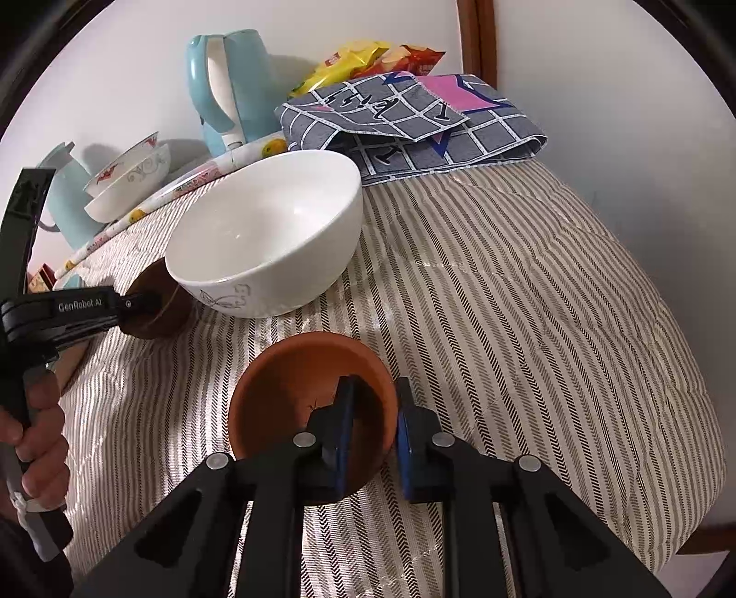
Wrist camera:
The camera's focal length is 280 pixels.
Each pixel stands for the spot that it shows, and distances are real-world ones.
The distance of the point at (477, 250) from the point at (206, 302) is about 17 cm.
The distance of the point at (307, 343) from the point at (366, 110) is about 28 cm.
The distance of the point at (291, 181) from the point at (549, 466) is about 23 cm.
The distance from the camera to the point at (307, 343) is 12 cm.
